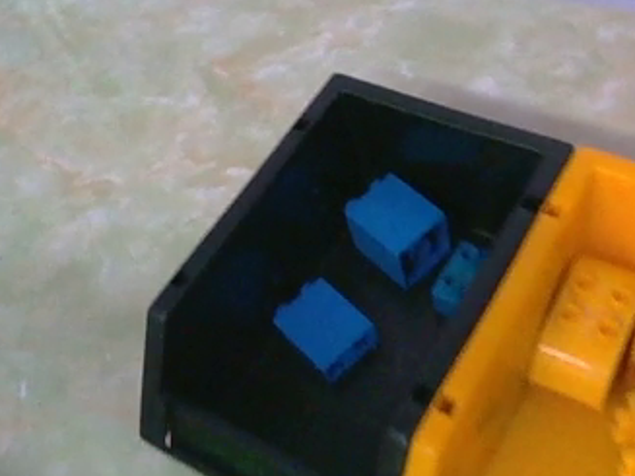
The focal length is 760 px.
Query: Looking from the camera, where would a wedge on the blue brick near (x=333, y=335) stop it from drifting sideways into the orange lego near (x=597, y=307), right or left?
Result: right
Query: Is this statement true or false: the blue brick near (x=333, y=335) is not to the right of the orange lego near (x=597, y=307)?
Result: true
